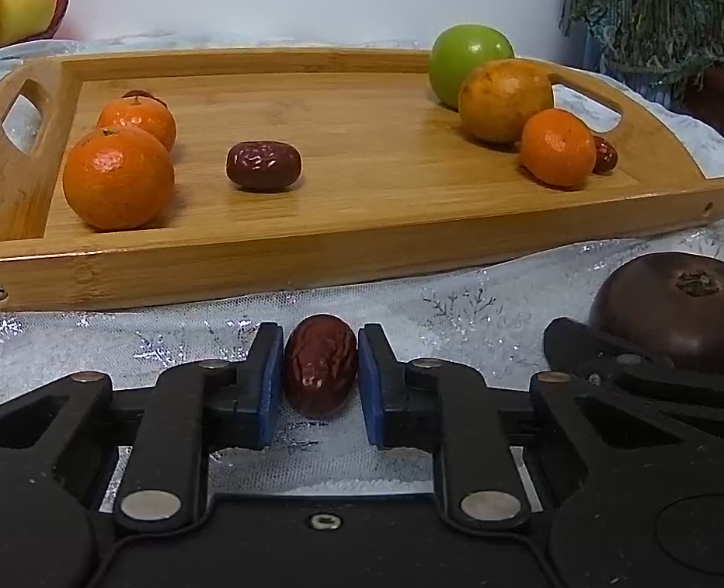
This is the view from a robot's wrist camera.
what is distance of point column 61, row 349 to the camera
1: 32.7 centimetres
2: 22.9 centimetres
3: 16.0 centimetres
3
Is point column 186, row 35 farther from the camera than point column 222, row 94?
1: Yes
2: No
1
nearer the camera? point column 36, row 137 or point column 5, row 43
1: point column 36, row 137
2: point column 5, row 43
1
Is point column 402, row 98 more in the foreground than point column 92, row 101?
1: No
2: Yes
1
